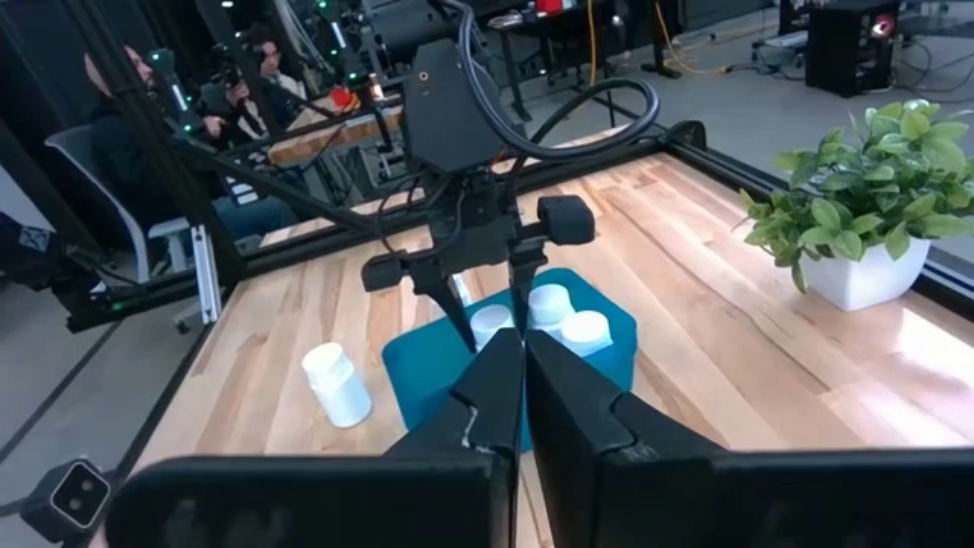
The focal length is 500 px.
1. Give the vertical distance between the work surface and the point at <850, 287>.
31 millimetres
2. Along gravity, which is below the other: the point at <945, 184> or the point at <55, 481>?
the point at <55, 481>
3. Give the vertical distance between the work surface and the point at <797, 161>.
132 millimetres
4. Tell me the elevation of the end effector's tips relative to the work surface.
241 millimetres
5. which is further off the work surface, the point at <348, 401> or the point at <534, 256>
the point at <534, 256>
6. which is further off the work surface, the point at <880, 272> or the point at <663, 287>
the point at <880, 272>
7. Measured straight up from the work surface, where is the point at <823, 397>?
0 millimetres
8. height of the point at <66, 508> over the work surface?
39 millimetres
